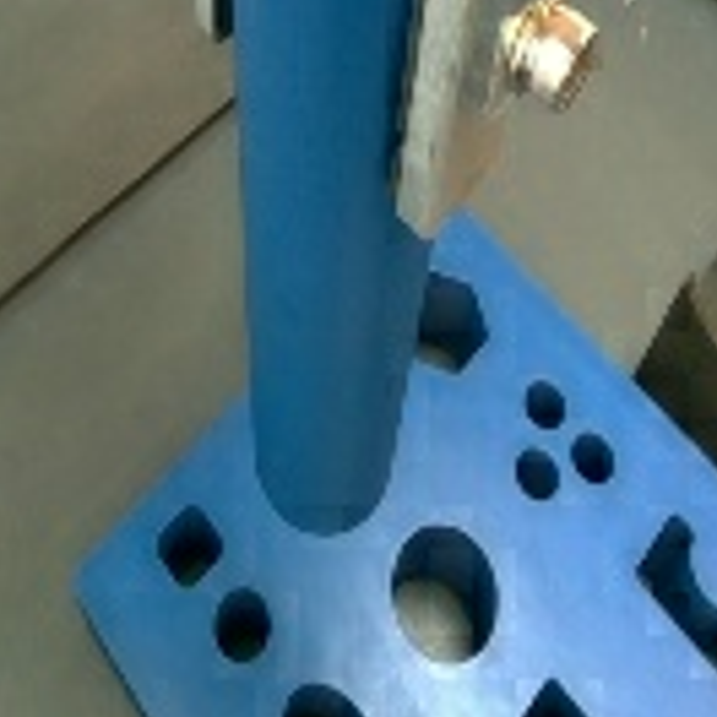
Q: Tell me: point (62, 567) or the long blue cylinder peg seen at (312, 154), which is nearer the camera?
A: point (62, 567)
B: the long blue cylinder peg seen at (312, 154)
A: B
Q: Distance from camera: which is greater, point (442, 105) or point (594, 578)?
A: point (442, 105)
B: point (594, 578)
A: B
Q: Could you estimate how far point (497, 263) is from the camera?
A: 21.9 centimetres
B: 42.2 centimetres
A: B
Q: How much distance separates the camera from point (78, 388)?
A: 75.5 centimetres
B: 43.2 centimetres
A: B
